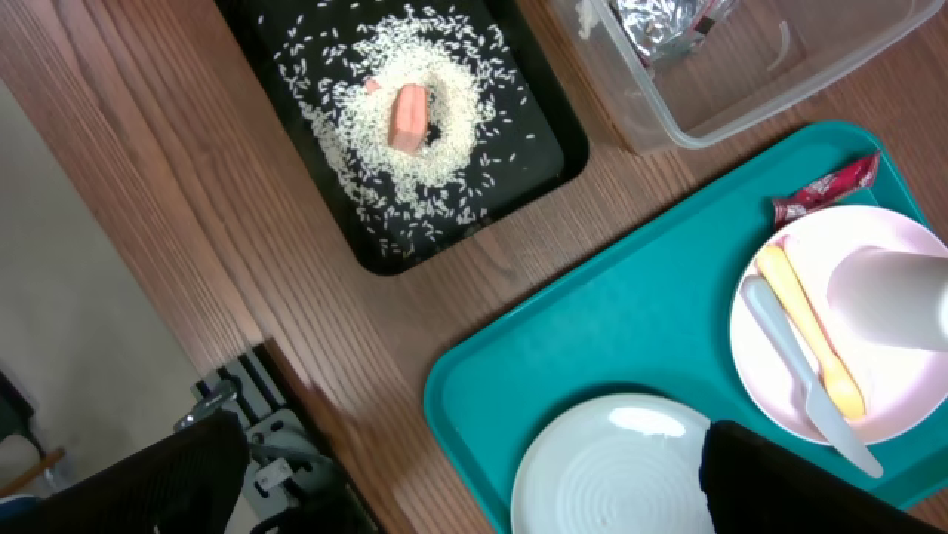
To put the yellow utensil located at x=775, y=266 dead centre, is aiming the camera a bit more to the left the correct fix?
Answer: no
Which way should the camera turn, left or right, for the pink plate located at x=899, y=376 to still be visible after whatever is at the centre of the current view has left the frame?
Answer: right
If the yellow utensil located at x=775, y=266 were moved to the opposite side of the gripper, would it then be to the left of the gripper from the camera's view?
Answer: yes
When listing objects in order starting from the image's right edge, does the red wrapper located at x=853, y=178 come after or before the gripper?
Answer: before
